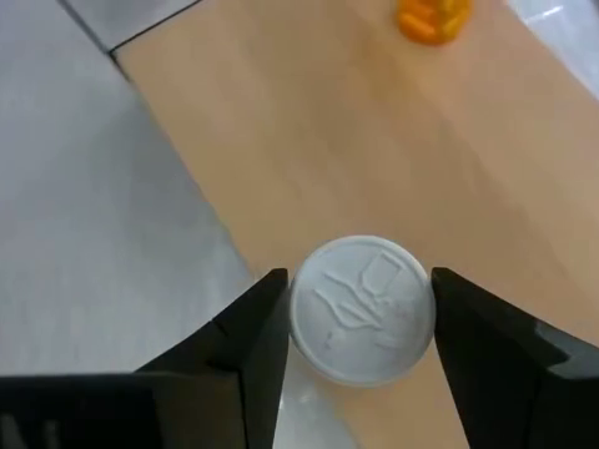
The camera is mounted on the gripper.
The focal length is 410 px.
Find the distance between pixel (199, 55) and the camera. 22.7 cm
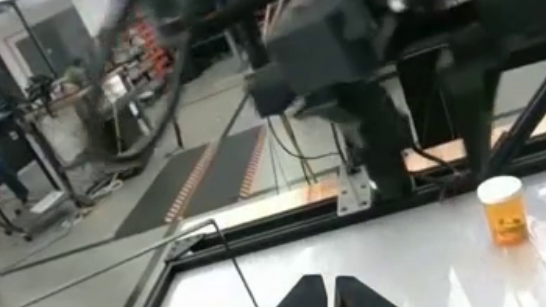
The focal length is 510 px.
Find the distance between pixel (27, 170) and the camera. 434.6 cm
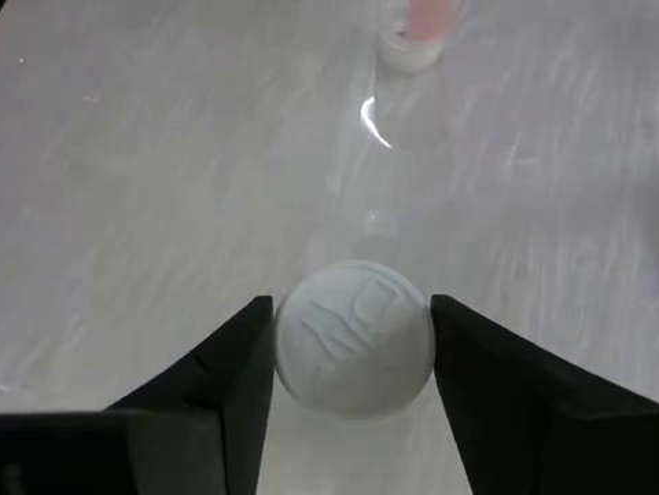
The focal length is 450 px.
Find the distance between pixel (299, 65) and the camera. 21.6 cm
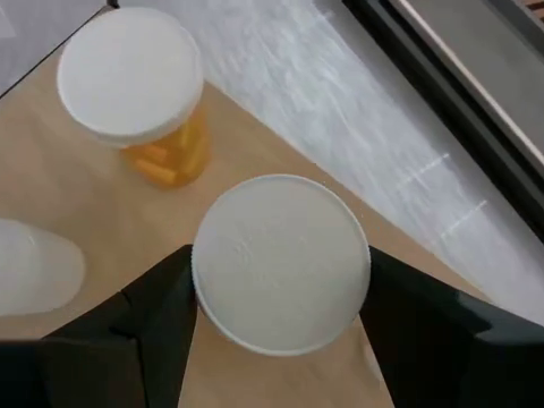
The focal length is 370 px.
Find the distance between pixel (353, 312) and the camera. 9.1 cm
